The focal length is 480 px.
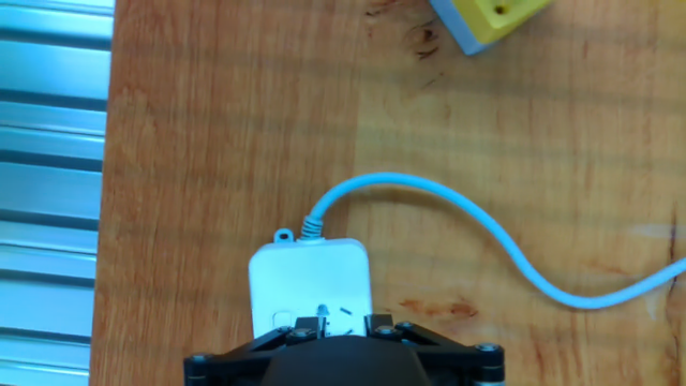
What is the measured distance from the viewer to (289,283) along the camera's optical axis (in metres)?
0.299

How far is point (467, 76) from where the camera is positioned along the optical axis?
1.052ft

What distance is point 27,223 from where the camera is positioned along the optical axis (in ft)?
1.072

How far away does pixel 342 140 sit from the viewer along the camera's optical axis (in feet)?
1.059

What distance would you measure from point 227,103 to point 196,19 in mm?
58

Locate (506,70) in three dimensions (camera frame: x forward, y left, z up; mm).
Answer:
(320, -105, 86)

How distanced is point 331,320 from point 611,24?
0.868ft

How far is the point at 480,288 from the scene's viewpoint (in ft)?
1.076

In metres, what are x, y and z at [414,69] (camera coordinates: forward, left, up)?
(0.320, -0.044, 0.087)

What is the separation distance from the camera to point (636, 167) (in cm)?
32.3

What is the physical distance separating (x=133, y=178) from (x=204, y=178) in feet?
0.154

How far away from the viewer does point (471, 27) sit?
0.919 ft

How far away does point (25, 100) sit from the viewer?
1.057 ft

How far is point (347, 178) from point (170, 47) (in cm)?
14.5

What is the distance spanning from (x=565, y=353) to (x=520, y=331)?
1.34 inches

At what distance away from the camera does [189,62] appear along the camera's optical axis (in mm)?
320

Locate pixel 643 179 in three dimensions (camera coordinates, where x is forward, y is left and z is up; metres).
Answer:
(0.324, -0.198, 0.014)

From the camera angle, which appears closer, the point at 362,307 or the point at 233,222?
the point at 362,307

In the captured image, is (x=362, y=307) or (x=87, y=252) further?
(x=87, y=252)

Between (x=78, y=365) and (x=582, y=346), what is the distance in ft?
1.127
